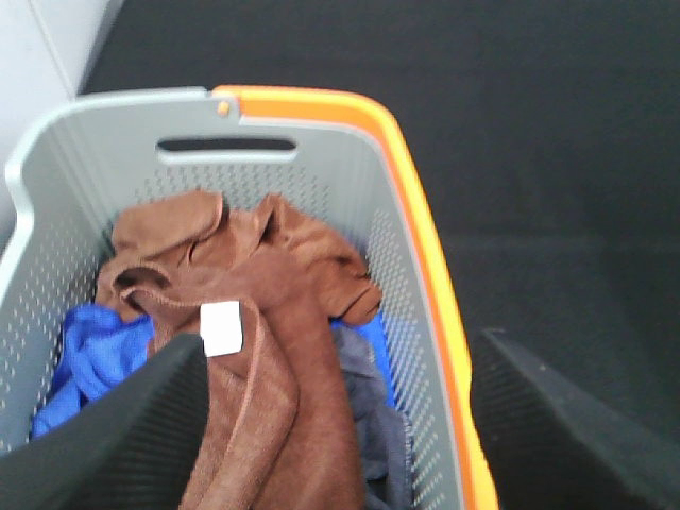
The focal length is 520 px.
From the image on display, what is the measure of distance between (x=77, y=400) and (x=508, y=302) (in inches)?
14.99

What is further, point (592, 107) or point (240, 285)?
point (592, 107)

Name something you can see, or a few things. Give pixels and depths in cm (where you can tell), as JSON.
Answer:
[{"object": "blue cloth", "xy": [97, 356], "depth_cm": 36.9}, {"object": "brown towel", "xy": [267, 320]}, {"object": "darker grey fabric", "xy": [377, 436], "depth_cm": 35.3}, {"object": "white label", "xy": [221, 328], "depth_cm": 35.0}]

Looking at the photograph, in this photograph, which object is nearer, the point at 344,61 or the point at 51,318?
the point at 51,318

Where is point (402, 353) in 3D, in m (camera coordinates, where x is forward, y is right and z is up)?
(0.379, 0.046, -0.088)

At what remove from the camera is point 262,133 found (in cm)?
43.6

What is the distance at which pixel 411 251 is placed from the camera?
1.115 ft

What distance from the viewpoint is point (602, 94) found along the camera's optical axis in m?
0.735

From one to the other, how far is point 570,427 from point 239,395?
1.010 ft

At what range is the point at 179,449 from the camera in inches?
3.97

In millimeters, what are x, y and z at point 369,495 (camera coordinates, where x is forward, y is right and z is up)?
(319, 19, -159)

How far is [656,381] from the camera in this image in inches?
18.56

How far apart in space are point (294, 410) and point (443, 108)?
482mm

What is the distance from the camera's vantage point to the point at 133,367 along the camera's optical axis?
0.380 meters

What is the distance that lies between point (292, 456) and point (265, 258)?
0.488 ft

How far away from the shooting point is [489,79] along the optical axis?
746mm

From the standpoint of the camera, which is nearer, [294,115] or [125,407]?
[125,407]

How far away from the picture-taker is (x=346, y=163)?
0.448 m
